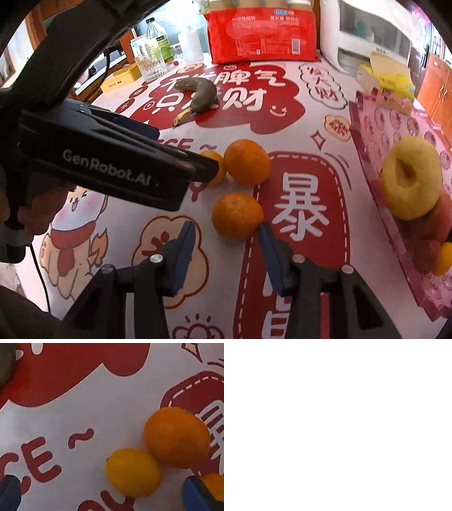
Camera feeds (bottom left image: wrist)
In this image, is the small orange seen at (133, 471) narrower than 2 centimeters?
No.
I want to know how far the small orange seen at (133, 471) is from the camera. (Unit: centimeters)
12.8 centimeters.
